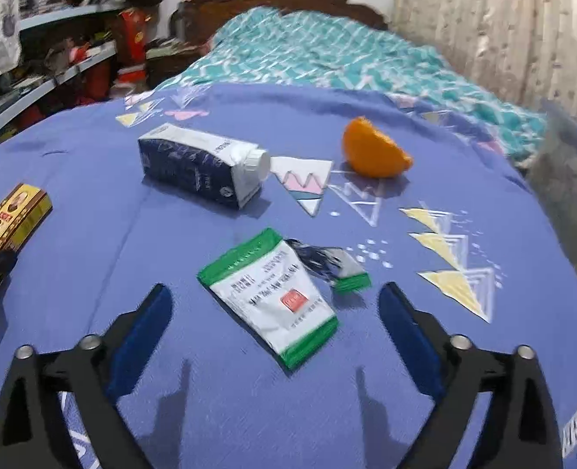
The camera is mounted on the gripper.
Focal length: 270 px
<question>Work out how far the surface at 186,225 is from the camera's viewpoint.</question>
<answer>21.5 centimetres</answer>
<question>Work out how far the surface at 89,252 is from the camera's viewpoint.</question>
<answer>17.8 centimetres</answer>
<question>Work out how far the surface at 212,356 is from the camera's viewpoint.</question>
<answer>14.4 centimetres</answer>
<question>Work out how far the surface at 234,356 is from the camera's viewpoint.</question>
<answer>14.6 centimetres</answer>
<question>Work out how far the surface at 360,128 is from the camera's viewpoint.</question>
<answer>26.4 centimetres</answer>
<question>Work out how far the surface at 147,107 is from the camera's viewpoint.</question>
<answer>43.1 centimetres</answer>
